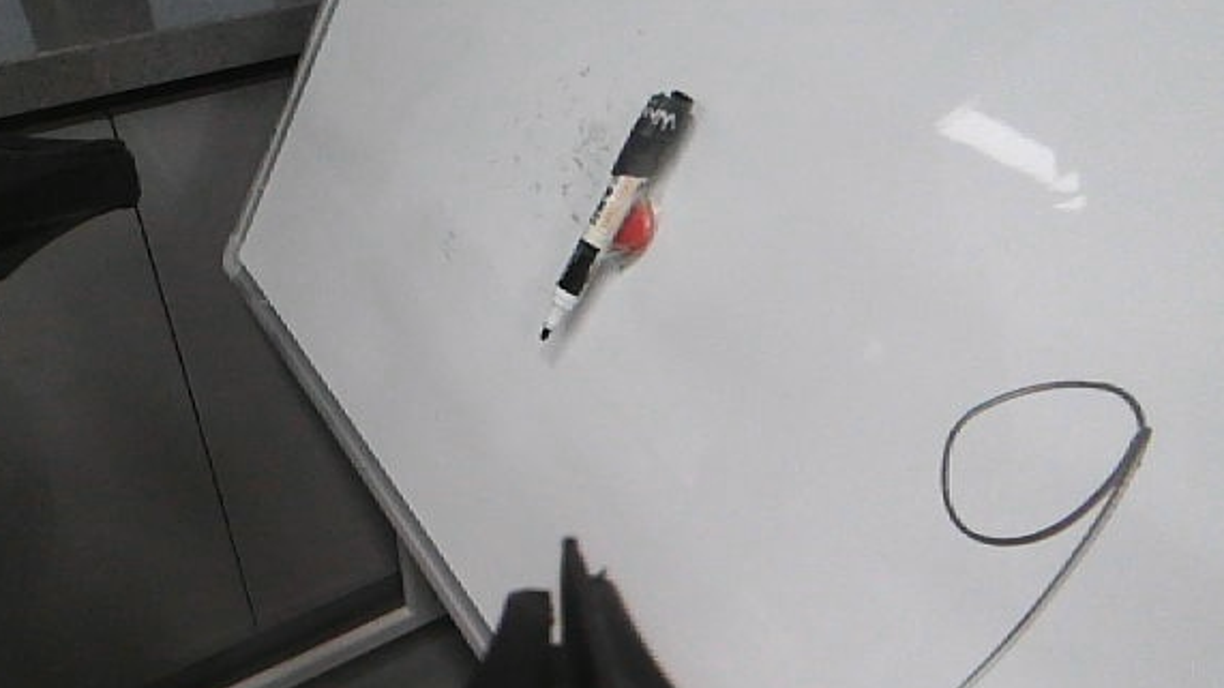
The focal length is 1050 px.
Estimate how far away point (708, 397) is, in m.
0.494
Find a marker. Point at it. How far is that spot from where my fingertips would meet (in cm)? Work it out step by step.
Where the fingertips would meet: pixel (575, 667), depth ≈ 11.7 cm
Marker: pixel (663, 123), depth ≈ 51.3 cm
Ahead = object depth - fingertip depth = 51.3 - 11.7 = 39.6 cm
Right of the fingertips ≈ 5.3 cm
Down from the fingertips ≈ -15.6 cm
Straight-line distance = √(ahead² + right² + down²) = √(39.6² + 5.3² + (-15.6)²) = 42.9 cm
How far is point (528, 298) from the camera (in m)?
0.595
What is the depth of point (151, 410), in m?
1.002
